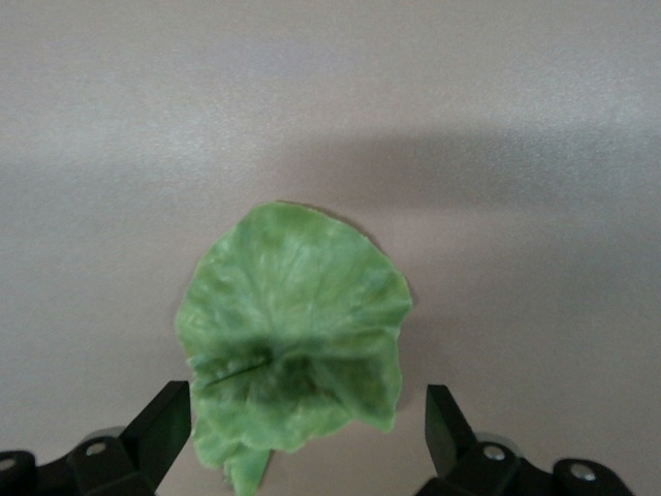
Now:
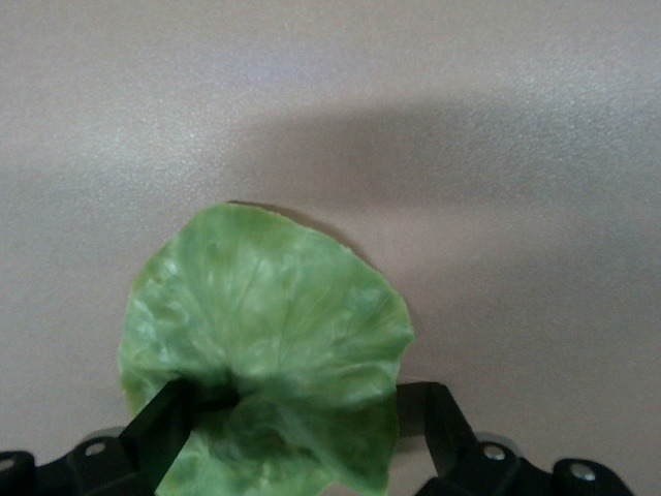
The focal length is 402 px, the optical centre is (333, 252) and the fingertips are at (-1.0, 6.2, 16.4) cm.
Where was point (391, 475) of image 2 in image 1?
[396, 414]
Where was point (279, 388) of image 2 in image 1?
[311, 343]
